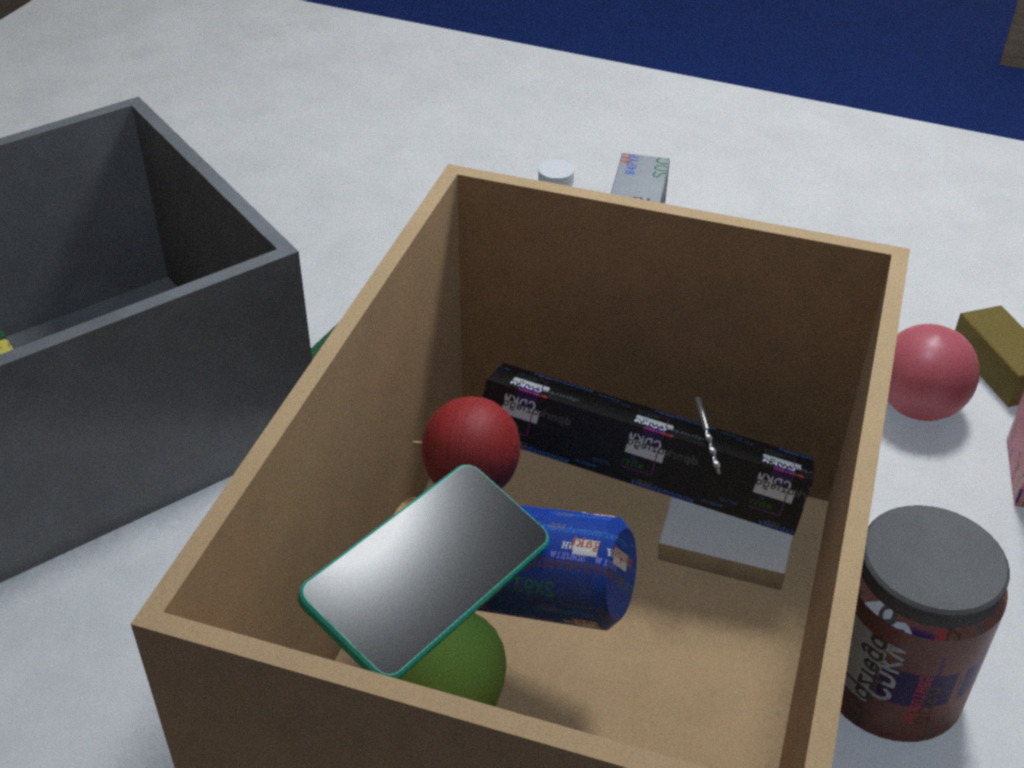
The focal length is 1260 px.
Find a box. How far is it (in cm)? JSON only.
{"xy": [654, 449], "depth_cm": 81.0}
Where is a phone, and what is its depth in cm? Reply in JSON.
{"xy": [423, 572], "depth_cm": 66.2}
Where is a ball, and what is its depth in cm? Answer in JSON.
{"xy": [932, 372], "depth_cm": 92.4}
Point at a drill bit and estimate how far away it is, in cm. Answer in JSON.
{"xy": [707, 433], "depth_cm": 80.5}
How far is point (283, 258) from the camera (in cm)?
83.9
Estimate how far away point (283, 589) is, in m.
0.69
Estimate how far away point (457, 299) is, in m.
0.89
